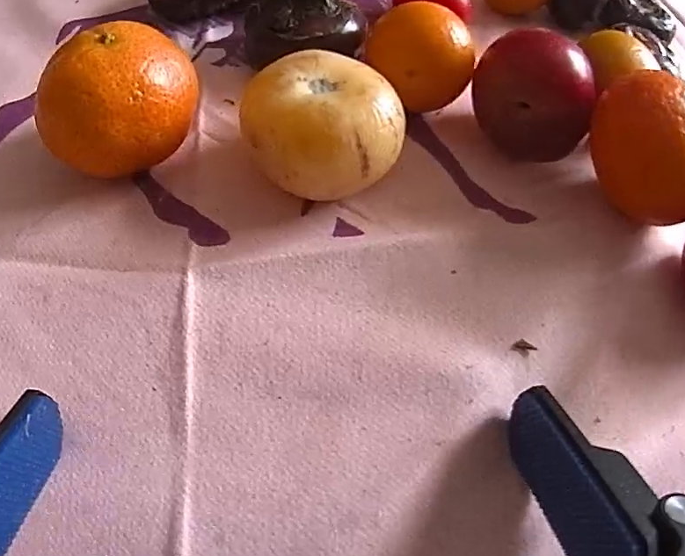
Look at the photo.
- In this image, is the pale yellow fruit @ (323, 126) over 80 mm away from the camera? True or false?
= True.
- how far away is pixel (267, 82) from the camera in this shot
(Unit: millimetres)
= 129
- Kindly provide the distance between pixel (106, 117) and the pale yellow fruit @ (323, 126). (Unit: millimetres)
= 54
- Could you estimate how far pixel (208, 483) is from the camera in millimetres?
= 101
